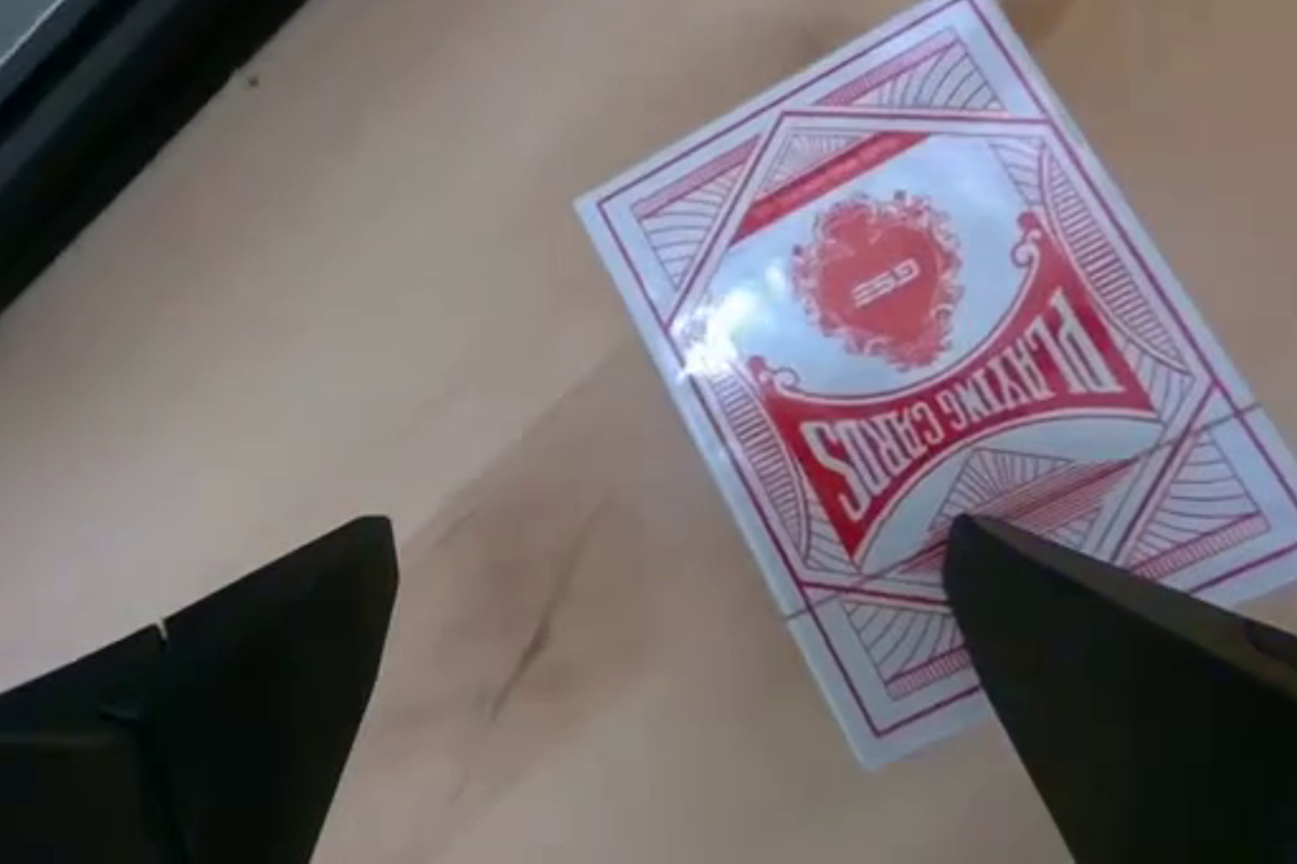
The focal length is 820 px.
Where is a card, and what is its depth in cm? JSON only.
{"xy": [963, 429], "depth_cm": 11.6}
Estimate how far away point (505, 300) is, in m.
0.131
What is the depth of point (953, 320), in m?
0.117
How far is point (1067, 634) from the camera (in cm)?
8.4
